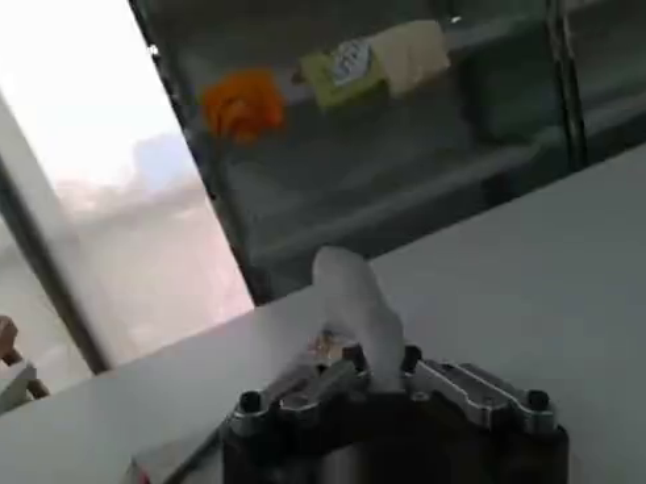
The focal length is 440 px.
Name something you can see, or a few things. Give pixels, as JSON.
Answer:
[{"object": "grey shirt", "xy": [355, 296]}]

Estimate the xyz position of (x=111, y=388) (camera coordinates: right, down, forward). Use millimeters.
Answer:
(-250, 174, 528)

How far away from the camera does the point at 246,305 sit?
1736 mm

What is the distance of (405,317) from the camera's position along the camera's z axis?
44.4cm

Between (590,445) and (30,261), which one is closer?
(590,445)

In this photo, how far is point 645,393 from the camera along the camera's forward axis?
25.0cm

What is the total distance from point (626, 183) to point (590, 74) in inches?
52.78

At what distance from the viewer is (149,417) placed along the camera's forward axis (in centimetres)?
43.7

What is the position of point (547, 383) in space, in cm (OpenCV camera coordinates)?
(15.6, 9.8, 28.8)

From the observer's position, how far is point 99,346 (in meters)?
1.698

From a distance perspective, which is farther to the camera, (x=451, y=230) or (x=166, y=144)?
(x=166, y=144)

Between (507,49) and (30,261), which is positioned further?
(30,261)

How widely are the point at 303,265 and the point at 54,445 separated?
3.592ft

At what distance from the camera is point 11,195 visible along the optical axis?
153.6cm

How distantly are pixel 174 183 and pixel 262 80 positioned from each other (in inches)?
27.44

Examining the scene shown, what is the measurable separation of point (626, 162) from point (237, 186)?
1103 millimetres

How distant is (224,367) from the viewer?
0.481 m

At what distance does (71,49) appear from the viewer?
1461 mm
